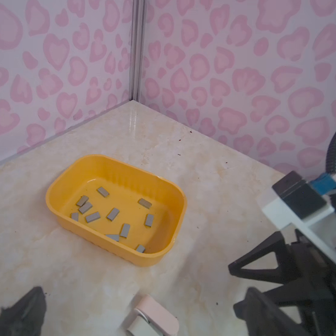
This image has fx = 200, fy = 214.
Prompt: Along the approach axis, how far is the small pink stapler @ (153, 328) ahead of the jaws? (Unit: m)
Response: 0.105 meters forward.

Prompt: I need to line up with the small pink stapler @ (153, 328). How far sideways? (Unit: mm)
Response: Best guess: 17 millimeters to the right.

